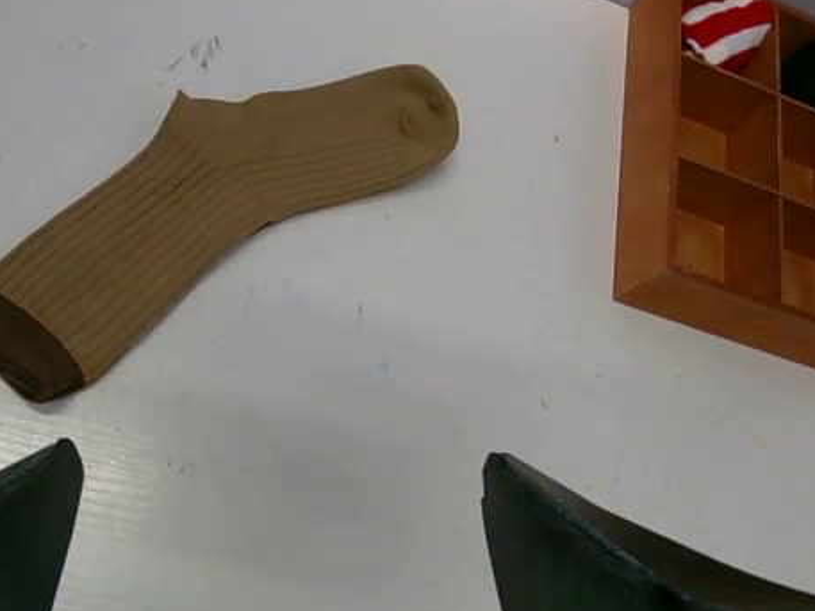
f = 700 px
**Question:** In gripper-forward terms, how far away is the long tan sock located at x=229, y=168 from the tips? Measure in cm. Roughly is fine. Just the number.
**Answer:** 26

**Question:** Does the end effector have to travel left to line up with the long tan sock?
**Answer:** yes

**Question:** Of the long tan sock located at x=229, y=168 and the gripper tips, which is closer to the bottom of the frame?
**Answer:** the gripper tips

